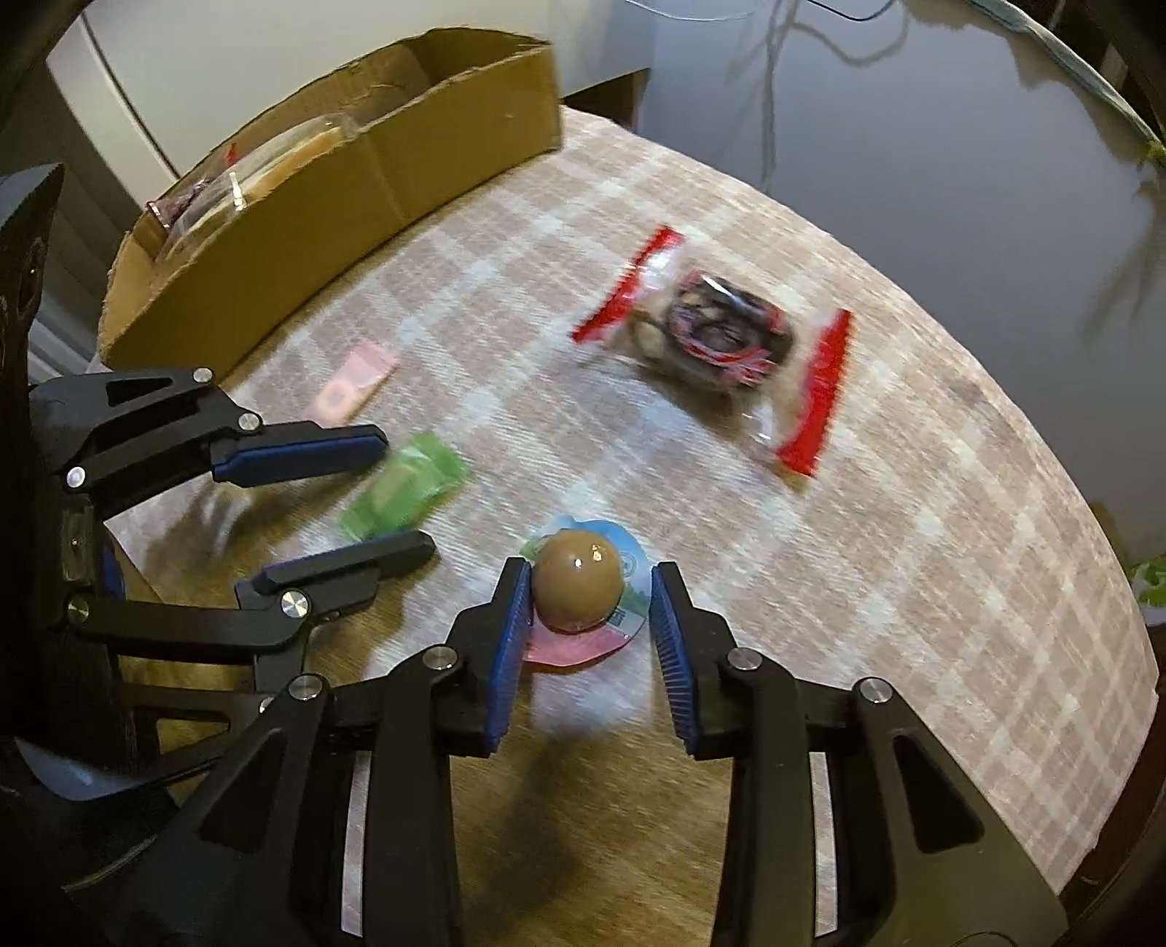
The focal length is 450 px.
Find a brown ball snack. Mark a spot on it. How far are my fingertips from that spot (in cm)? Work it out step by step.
Where the fingertips would meet: at (589, 582), depth ~ 12.9 cm
Brown ball snack: at (576, 583), depth ~ 11.4 cm
Ahead = object depth - fingertip depth = 11.4 - 12.9 = -1.5 cm
Right of the fingertips ~ -0.3 cm
Down from the fingertips ~ -0.4 cm
Total distance = sqrt(ahead**2 + right**2 + down**2) = sqrt((-1.5)**2 + (-0.3)**2 + (-0.4)**2) = 1.6 cm
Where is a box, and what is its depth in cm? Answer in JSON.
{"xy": [467, 103], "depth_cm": 14.5}
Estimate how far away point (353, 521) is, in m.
0.135
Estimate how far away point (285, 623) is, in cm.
8.4
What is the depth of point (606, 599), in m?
0.115
